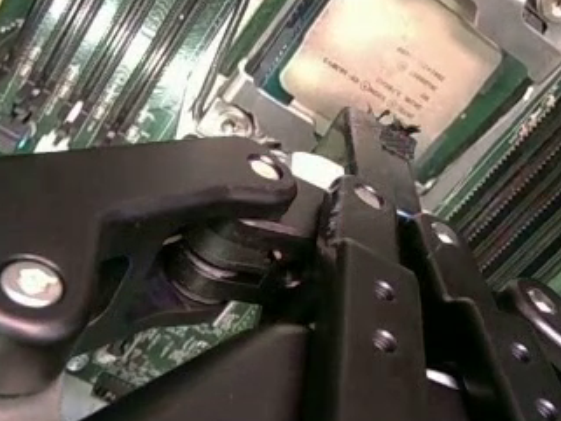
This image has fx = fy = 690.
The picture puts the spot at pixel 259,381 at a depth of 7.9 cm.
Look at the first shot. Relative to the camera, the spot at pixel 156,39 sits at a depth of 16.6 cm.
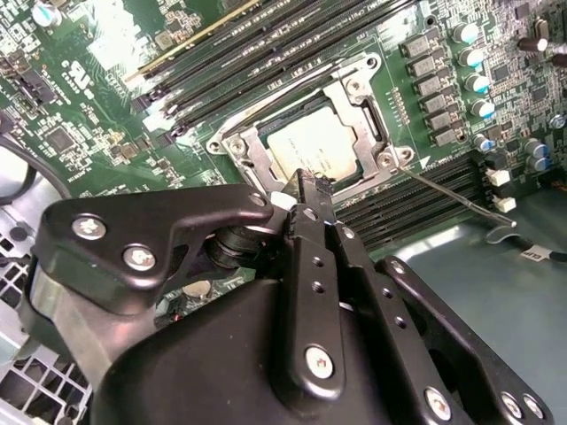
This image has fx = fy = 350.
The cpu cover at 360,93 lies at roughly 17.9 cm from the camera.
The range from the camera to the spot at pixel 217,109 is 18.5 cm.
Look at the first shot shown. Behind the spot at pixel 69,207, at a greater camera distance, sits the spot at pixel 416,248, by 3.7 cm.
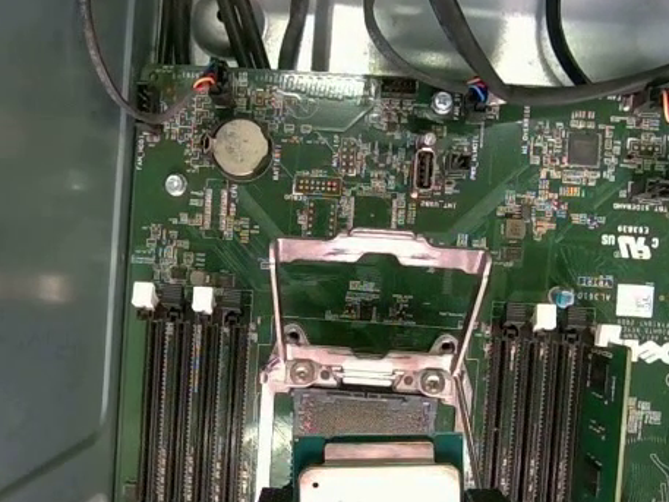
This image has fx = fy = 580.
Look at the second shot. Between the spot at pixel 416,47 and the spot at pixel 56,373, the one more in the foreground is the spot at pixel 416,47.
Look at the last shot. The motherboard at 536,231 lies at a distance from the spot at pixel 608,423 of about 7.0 cm.
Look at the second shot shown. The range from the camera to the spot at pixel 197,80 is 17.7 cm.
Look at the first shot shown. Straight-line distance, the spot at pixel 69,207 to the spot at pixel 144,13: 9.1 cm.
